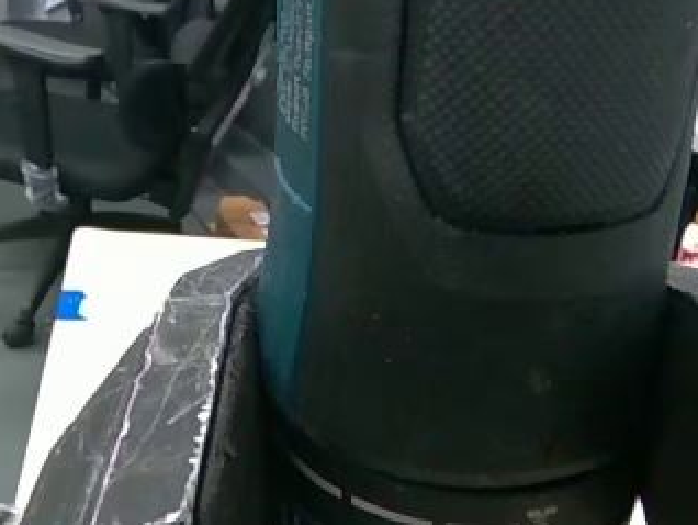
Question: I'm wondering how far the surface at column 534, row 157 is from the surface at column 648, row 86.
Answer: distance from the surface at column 648, row 86 to the surface at column 534, row 157 is roughly 1.0 cm

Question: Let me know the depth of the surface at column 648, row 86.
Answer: The scene depth at the surface at column 648, row 86 is 6.2 cm.

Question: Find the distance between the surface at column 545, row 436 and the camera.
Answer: The camera sees the surface at column 545, row 436 at a depth of 7.4 cm.

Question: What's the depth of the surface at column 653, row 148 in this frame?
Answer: Looking through the camera, the surface at column 653, row 148 is about 6.5 cm away.

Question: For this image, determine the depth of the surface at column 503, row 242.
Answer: The surface at column 503, row 242 has a depth from the camera of 6.4 cm.

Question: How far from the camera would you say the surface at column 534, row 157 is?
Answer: The surface at column 534, row 157 sits 6.2 cm from the camera.

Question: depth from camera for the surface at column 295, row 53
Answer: Judging by eye, the surface at column 295, row 53 is 6.6 cm from the camera.

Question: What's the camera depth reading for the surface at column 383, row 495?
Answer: The range from the camera to the surface at column 383, row 495 is 7.6 cm.

